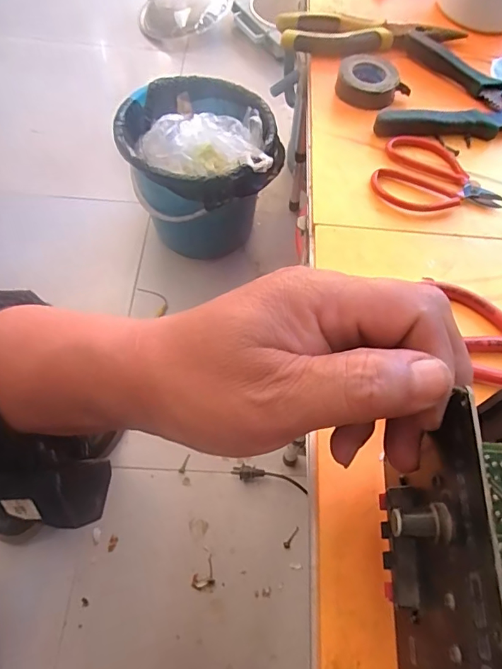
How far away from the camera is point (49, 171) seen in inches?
44.28

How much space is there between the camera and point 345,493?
0.261m

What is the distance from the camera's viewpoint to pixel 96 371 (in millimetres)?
190

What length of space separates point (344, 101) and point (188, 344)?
1.129 feet

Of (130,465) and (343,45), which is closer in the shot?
(343,45)

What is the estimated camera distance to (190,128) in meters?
0.831

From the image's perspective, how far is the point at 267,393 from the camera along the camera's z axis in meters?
0.154

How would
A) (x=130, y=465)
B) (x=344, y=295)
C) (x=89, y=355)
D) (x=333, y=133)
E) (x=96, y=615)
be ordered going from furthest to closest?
(x=130, y=465) → (x=96, y=615) → (x=333, y=133) → (x=89, y=355) → (x=344, y=295)

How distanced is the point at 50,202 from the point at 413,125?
937 millimetres

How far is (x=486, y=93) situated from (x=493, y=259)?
0.182m

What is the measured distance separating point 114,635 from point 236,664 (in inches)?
7.17

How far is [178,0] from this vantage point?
1.307 metres

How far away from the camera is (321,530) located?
0.254 meters

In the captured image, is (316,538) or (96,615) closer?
(316,538)

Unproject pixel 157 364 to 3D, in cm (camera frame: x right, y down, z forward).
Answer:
(-3.4, 1.1, 17.6)

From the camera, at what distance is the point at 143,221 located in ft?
3.624

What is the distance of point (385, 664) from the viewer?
0.223 m

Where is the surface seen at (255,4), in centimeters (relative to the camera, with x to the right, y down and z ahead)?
(1.4, -84.4, 122.5)

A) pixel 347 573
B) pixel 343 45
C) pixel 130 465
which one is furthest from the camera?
pixel 130 465

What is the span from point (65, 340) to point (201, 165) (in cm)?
70.9

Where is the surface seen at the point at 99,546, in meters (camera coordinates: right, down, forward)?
(-0.235, 0.332, 0.729)

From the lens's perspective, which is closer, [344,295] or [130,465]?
[344,295]

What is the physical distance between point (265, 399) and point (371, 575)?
0.492ft
